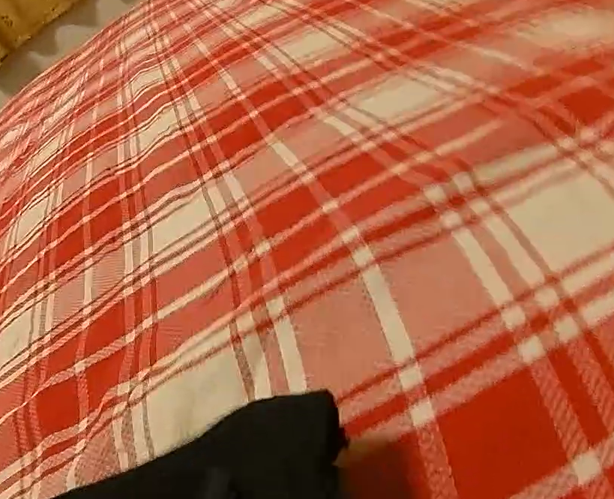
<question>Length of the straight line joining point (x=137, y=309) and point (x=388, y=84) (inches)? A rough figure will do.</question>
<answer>9 in</answer>
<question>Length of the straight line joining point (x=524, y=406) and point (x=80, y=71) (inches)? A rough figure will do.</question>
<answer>39 in</answer>
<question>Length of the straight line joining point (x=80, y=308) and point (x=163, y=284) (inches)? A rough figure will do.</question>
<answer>3 in</answer>
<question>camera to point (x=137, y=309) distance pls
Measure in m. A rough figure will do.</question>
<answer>0.26 m</answer>
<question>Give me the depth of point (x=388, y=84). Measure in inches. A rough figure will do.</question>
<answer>12 in</answer>
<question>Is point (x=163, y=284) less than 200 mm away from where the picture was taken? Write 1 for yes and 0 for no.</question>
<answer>0</answer>
